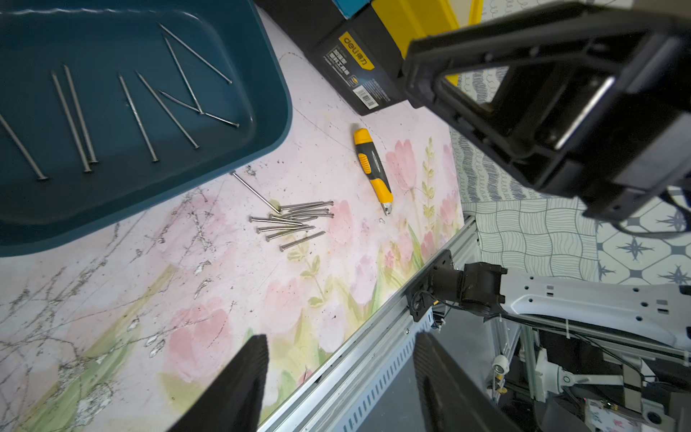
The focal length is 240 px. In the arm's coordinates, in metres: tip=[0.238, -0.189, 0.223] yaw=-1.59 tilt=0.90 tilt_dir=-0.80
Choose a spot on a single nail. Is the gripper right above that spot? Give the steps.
Single nail: pixel (254, 191)
Going straight down, the gripper lands at: (206, 282)
Offset right in the image ≈ 0.043 m
Offset up in the image ≈ 0.093 m
Image right, in the arm's axes = (cos(yaw), sin(yaw)) = (cos(-1.59), sin(-1.59)) = (-0.019, -1.000)
Image up, in the arm's axes = (-sin(yaw), cos(yaw)) = (1.000, -0.019)
Move = offset right × image right + offset up × image up = 0.043 × (-0.019, -1.000) + 0.093 × (1.000, -0.019) = (0.092, -0.045) m
Goal = tip + move = (0.238, -0.189) + (0.092, -0.045) = (0.330, -0.234) m
Length of the move = √(0.092² + (-0.045)²) = 0.102 m
Lined up (within 0.02 m)? 0.102 ≥ 0.02, so no
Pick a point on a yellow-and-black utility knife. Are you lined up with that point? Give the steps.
Yellow-and-black utility knife: pixel (374, 167)
Going straight down, the gripper lands at: (206, 282)
Offset right in the image ≈ 0.238 m
Offset up in the image ≈ 0.154 m
Image right, in the arm's axes = (cos(yaw), sin(yaw)) = (cos(-1.59), sin(-1.59)) = (-0.019, -1.000)
Image up, in the arm's axes = (-sin(yaw), cos(yaw)) = (1.000, -0.019)
Move = offset right × image right + offset up × image up = 0.238 × (-0.019, -1.000) + 0.154 × (1.000, -0.019) = (0.149, -0.241) m
Goal = tip + move = (0.238, -0.189) + (0.149, -0.241) = (0.387, -0.430) m
Length of the move = √(0.149² + (-0.241)²) = 0.283 m
Lined up (within 0.02 m)? 0.283 ≥ 0.02, so no
